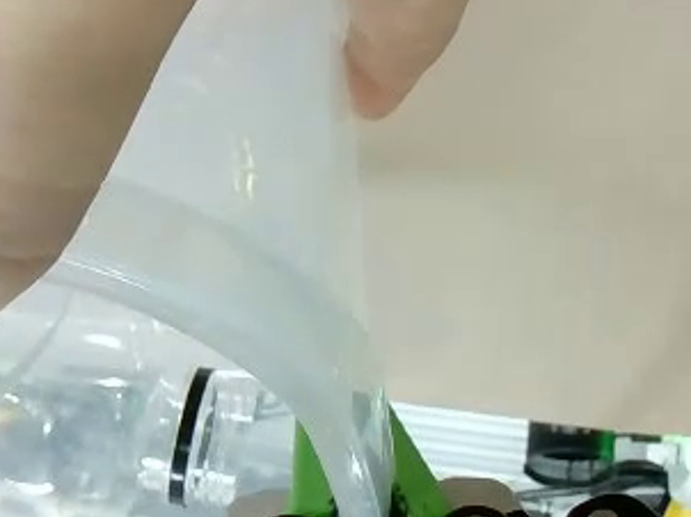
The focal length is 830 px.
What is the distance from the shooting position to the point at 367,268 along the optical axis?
41.3cm

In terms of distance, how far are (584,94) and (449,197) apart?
0.08 meters

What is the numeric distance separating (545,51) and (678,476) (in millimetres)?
546

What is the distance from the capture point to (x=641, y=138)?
0.31 meters

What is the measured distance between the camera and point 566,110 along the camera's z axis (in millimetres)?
309

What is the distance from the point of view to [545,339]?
440mm

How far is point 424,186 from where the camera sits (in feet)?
1.18

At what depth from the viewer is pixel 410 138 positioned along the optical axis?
0.34 meters

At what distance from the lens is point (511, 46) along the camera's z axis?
28.9cm

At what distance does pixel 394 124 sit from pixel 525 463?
18.22 inches

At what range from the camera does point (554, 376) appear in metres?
0.47

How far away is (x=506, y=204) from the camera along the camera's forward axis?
1.178ft

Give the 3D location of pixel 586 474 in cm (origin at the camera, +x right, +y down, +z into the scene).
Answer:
(21.6, 19.4, 70.7)

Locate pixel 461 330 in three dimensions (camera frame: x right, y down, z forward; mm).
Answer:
(63, 39, 446)

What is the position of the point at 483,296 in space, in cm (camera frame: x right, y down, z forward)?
(7.0, 1.9, 41.6)
